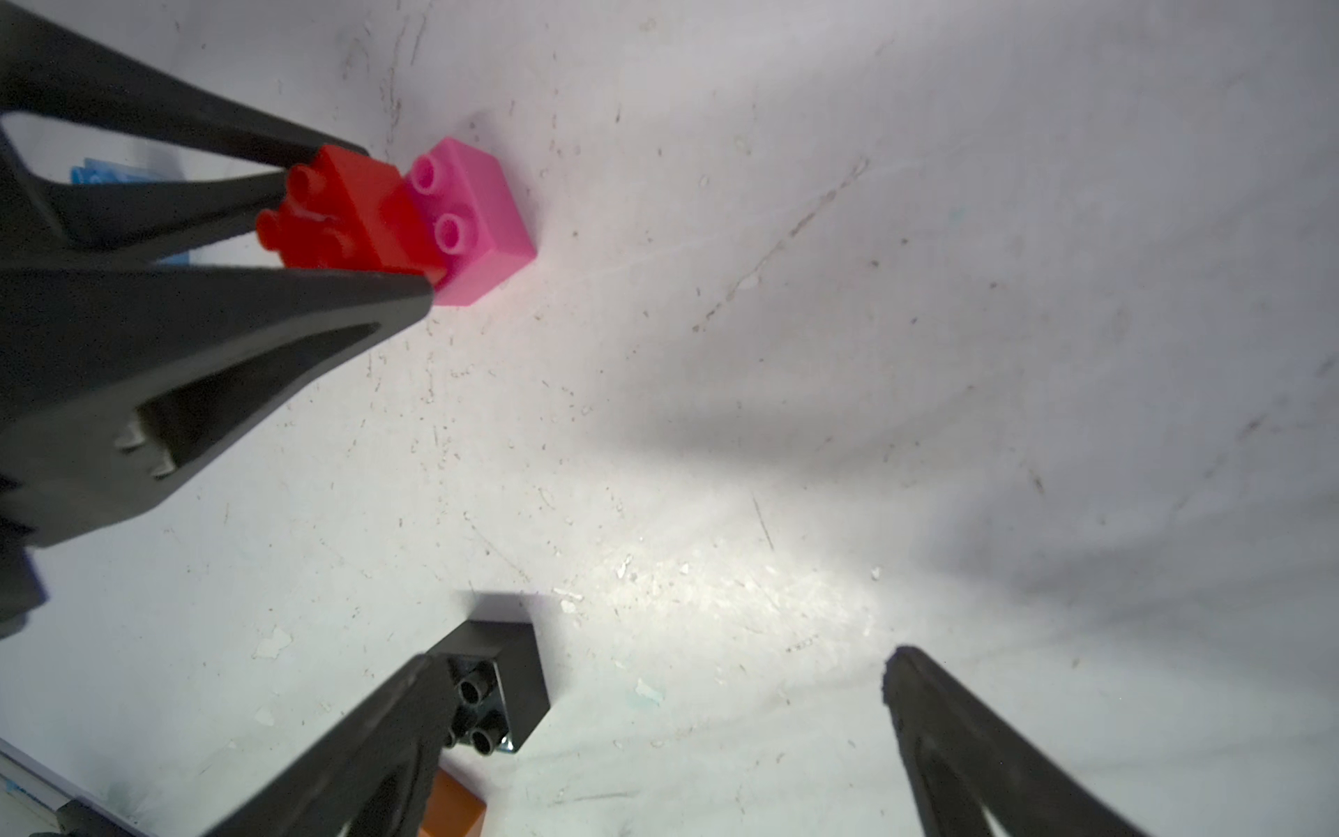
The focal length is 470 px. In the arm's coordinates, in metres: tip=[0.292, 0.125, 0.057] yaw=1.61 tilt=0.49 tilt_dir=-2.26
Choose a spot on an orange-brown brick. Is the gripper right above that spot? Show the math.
Orange-brown brick: at (452, 804)
Spot straight below the gripper: (721, 575)
Error right in the picture ≈ -0.106 m
Error up in the picture ≈ -0.108 m
Picture right, in the arm's axes = (cos(yaw), sin(yaw)) = (cos(1.61), sin(1.61)) = (-0.039, 0.999)
Picture up, in the arm's axes = (-sin(yaw), cos(yaw)) = (-0.999, -0.039)
Move = error right × picture right + error up × picture up = -0.106 × (-0.039, 0.999) + (-0.108) × (-0.999, -0.039) = (0.112, -0.102) m
New position = tip + move = (0.292, 0.125) + (0.112, -0.102) = (0.404, 0.023) m
Distance to move = √(0.112² + (-0.102)²) = 0.151 m
Lined up (within 0.02 m)? 0.151 ≥ 0.02, so no
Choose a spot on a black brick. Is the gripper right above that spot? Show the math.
Black brick: at (508, 696)
Spot straight below the gripper: (721, 575)
Error right in the picture ≈ -0.065 m
Error up in the picture ≈ -0.042 m
Picture right, in the arm's axes = (cos(yaw), sin(yaw)) = (cos(1.61), sin(1.61)) = (-0.039, 0.999)
Picture up, in the arm's axes = (-sin(yaw), cos(yaw)) = (-0.999, -0.039)
Move = error right × picture right + error up × picture up = -0.065 × (-0.039, 0.999) + (-0.042) × (-0.999, -0.039) = (0.044, -0.063) m
New position = tip + move = (0.292, 0.125) + (0.044, -0.063) = (0.336, 0.062) m
Distance to move = √(0.044² + (-0.063)²) = 0.077 m
Lined up (within 0.02 m)? 0.077 ≥ 0.02, so no
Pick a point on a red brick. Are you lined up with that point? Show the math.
Red brick: at (347, 210)
Spot straight below the gripper: (721, 575)
Error right in the picture ≈ -0.078 m
Error up in the picture ≈ 0.091 m
Picture right, in the arm's axes = (cos(yaw), sin(yaw)) = (cos(1.61), sin(1.61)) = (-0.039, 0.999)
Picture up, in the arm's axes = (-sin(yaw), cos(yaw)) = (-0.999, -0.039)
Move = error right × picture right + error up × picture up = -0.078 × (-0.039, 0.999) + 0.091 × (-0.999, -0.039) = (-0.088, -0.081) m
New position = tip + move = (0.292, 0.125) + (-0.088, -0.081) = (0.204, 0.044) m
Distance to move = √((-0.088)² + (-0.081)²) = 0.120 m
Lined up (within 0.02 m)? 0.120 ≥ 0.02, so no
